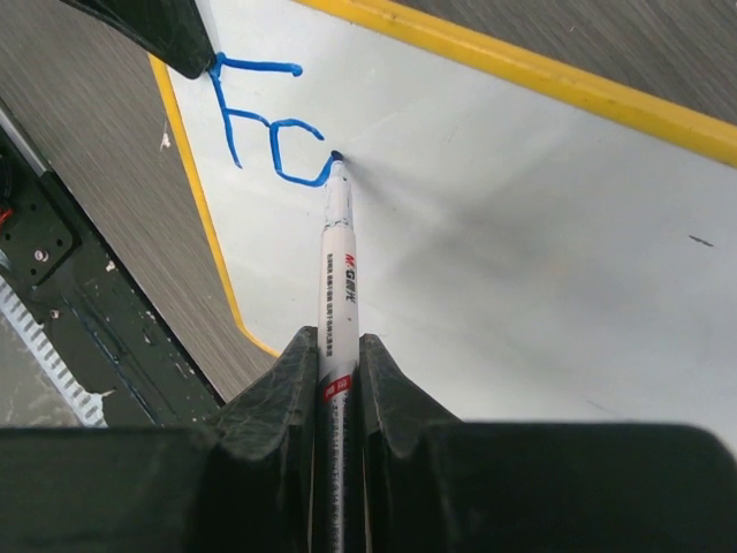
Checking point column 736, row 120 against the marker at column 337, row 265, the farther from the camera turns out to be point column 736, row 120.
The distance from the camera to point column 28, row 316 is 44.1cm.
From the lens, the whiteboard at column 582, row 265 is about 14.3cm away.
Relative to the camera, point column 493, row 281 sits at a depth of 17.0cm.
